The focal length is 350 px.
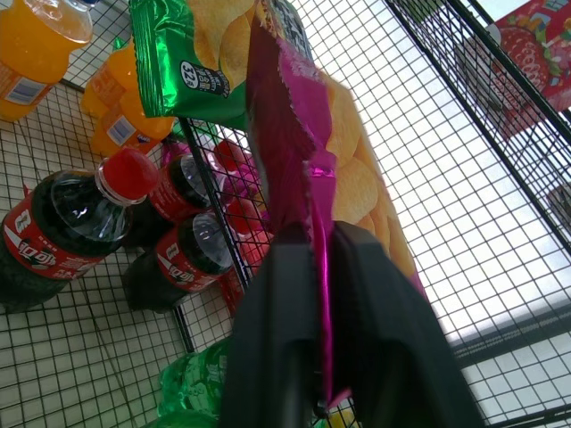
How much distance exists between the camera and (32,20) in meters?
0.266

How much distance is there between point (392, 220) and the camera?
0.427 ft

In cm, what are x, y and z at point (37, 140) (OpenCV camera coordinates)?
(-24.6, -7.3, 34.6)

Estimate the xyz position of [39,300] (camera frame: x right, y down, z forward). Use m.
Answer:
(-0.181, 0.065, 0.256)

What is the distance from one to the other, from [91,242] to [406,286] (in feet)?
0.670

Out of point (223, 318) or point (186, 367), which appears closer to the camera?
point (186, 367)

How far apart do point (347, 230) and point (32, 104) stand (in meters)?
0.358

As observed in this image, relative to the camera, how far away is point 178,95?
14.5cm

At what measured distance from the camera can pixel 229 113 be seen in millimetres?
172

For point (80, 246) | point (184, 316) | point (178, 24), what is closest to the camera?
point (178, 24)

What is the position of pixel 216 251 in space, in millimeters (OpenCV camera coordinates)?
(-56, 31, 293)

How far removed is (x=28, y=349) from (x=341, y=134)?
268mm

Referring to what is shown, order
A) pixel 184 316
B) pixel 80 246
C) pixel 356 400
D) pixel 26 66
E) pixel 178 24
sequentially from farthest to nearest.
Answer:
pixel 184 316, pixel 26 66, pixel 80 246, pixel 178 24, pixel 356 400

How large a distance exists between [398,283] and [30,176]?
0.364m

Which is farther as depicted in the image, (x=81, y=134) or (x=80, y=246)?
(x=81, y=134)

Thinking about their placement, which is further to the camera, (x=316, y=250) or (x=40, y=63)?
(x=40, y=63)

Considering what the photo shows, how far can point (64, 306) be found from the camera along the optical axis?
0.931 feet

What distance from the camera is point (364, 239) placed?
0.075 metres

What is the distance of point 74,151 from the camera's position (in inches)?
14.86

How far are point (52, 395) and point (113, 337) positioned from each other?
6.5 centimetres

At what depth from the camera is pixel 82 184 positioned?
0.688ft

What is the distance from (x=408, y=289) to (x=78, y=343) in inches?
11.74

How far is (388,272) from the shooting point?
0.222 ft
